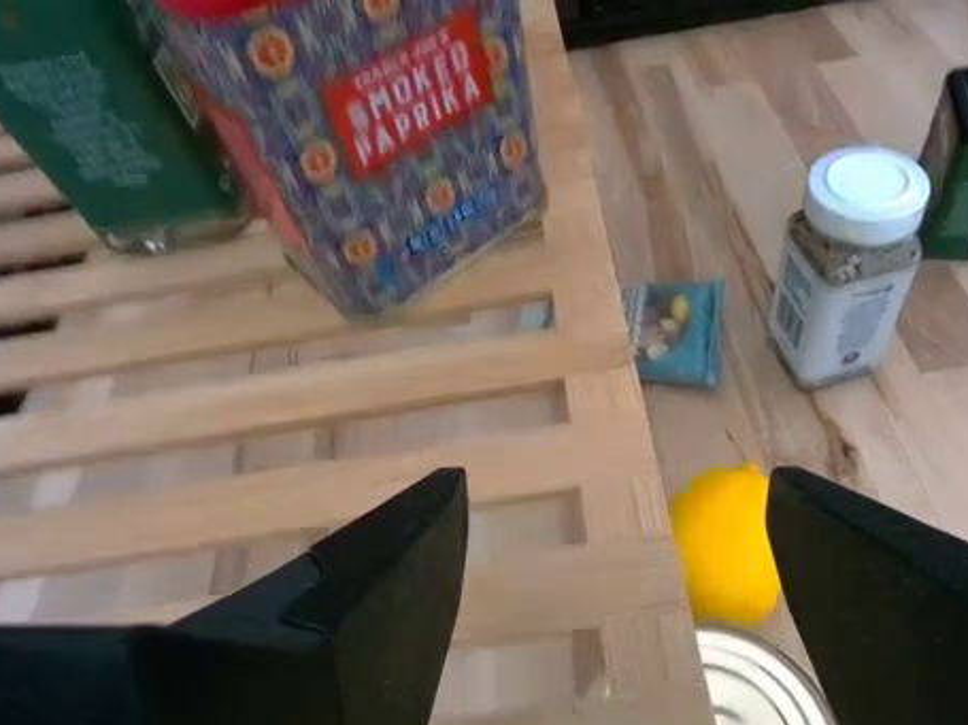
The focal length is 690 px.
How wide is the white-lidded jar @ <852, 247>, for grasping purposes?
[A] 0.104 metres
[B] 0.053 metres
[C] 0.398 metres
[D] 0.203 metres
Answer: [B]
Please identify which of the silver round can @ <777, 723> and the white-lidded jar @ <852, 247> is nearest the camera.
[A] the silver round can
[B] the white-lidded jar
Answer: [A]
